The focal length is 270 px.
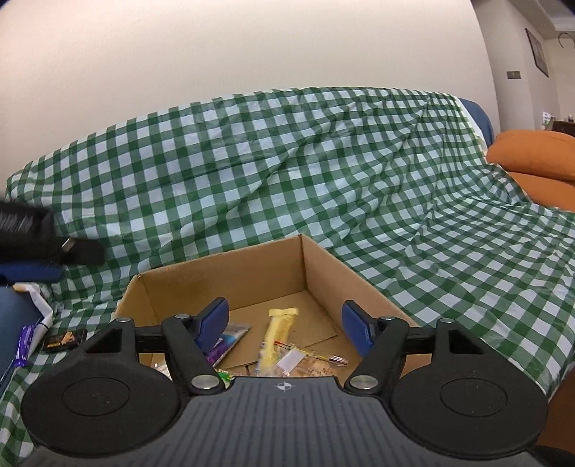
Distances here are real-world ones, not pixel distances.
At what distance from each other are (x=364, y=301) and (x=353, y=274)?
3.3 cm

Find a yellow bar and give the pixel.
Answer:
[278,332]

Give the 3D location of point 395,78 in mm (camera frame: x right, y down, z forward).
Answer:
(437, -640, 853)

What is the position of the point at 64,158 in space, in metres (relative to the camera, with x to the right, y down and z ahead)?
(-0.595, -0.221, 0.519)

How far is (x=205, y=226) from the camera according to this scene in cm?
61.4

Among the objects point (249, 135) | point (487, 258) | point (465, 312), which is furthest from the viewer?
point (249, 135)

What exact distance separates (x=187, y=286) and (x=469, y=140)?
1.174 metres

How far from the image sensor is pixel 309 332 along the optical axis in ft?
1.155

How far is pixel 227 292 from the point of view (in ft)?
1.382

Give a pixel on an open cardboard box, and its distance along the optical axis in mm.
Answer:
(223,276), 410 mm

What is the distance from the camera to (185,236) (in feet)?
1.961

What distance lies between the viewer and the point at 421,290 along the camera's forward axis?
0.434 meters

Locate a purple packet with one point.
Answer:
(230, 338)

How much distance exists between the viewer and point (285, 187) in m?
0.682

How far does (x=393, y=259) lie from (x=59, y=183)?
0.860m

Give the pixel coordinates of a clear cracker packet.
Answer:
[306,361]

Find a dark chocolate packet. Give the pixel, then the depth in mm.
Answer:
[64,340], 378 mm

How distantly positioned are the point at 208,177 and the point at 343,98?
0.479m

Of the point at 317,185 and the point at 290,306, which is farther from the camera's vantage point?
the point at 317,185

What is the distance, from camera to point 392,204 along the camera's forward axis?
0.730m

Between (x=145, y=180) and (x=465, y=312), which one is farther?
(x=145, y=180)

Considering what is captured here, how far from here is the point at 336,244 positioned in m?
0.631
